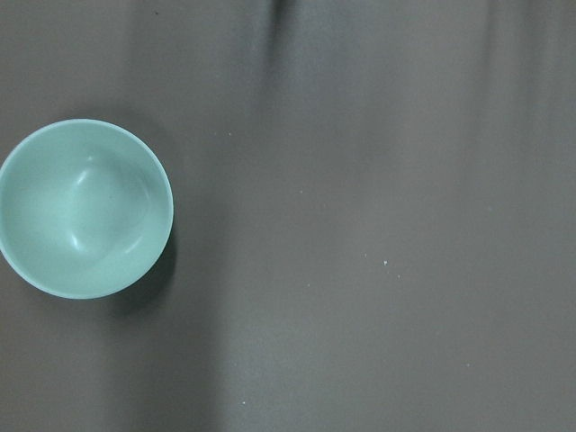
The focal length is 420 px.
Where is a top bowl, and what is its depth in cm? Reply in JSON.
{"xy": [86, 209], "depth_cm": 36.3}
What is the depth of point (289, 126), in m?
0.381
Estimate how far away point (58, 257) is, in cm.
34.6
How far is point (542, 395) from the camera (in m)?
0.391
